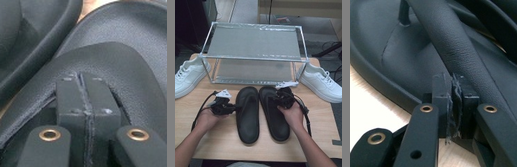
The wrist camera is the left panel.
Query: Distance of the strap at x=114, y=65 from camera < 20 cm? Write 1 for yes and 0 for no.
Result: 1
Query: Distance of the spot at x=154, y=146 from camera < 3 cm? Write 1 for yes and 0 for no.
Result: 0
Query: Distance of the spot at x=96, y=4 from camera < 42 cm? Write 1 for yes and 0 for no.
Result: 1
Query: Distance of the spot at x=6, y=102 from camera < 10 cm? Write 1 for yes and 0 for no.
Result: 0
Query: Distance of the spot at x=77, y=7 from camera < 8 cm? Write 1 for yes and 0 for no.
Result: 0
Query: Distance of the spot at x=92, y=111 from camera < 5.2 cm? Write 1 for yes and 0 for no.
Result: 0
